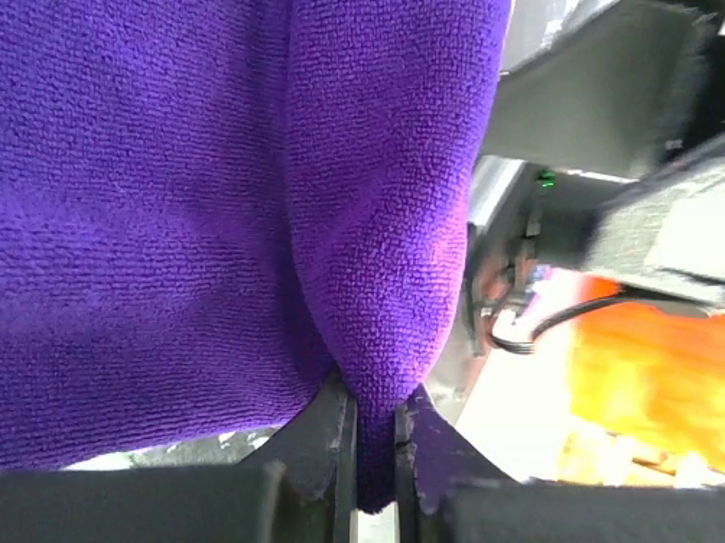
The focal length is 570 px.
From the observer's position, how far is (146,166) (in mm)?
117

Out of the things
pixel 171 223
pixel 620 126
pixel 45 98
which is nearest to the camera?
pixel 45 98

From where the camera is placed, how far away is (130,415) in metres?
0.12

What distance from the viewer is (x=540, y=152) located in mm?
182

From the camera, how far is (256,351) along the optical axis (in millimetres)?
140

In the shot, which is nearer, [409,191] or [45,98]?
[45,98]

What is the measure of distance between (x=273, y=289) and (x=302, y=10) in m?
0.06

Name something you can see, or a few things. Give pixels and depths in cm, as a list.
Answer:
- purple towel [139,171]: 11.6 cm

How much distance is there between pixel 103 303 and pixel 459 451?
7.3 cm

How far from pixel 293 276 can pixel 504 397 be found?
0.36 metres

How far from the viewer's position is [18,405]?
10.1 cm

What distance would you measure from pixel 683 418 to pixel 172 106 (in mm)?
775

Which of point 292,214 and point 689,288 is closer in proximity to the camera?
point 689,288

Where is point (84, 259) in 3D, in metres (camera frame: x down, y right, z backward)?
(-0.002, -0.050, -0.104)

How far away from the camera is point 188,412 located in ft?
0.42

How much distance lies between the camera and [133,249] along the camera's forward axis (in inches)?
4.46

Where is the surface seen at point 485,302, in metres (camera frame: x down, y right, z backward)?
(0.019, 0.075, -0.340)

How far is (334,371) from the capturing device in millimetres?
132
